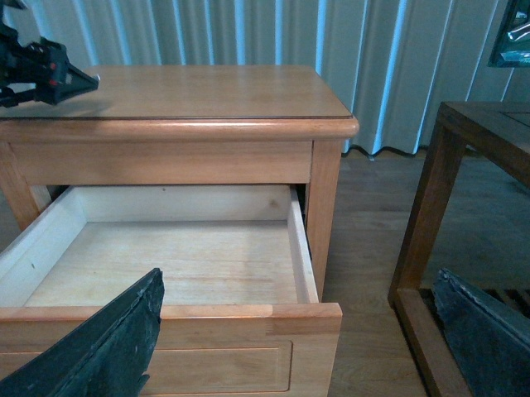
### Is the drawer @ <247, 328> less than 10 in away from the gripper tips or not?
yep

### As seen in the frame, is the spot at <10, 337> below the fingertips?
yep

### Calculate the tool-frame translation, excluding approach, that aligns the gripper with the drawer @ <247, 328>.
0.9 in to the left, 5.9 in down

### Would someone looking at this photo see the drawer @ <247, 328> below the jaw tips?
yep

